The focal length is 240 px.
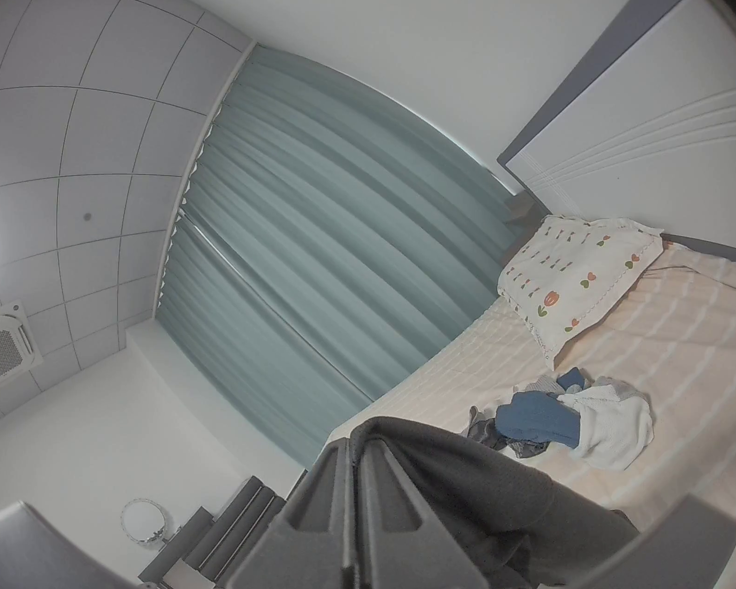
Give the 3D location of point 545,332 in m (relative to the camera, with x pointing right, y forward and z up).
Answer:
(0.470, 0.549, -0.090)

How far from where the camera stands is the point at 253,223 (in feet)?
5.597

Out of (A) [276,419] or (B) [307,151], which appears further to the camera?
(A) [276,419]

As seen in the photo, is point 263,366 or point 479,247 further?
point 263,366

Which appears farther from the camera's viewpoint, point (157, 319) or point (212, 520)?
point (157, 319)

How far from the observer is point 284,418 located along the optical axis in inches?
87.30

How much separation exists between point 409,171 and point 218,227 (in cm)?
161.2

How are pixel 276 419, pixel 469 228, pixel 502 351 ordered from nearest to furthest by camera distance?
pixel 502 351 < pixel 469 228 < pixel 276 419

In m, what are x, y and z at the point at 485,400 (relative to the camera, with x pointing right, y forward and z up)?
(0.355, 0.640, -0.308)

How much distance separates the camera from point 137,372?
212.6 cm

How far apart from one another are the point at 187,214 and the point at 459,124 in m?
2.348

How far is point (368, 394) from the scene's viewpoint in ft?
5.941

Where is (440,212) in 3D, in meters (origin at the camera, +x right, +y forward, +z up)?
(0.428, 1.371, 0.484)

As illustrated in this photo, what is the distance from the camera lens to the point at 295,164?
1508 millimetres

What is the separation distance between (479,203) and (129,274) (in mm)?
3144

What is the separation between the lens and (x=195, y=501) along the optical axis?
1589mm

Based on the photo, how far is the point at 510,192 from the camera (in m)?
1.241

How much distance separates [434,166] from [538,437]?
139.5 cm

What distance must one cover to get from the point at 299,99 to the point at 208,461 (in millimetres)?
3602

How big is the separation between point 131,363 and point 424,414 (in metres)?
3.522

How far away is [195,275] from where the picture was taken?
80.57 inches

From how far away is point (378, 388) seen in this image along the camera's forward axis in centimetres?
176.9

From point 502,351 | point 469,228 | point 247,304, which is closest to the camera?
point 502,351
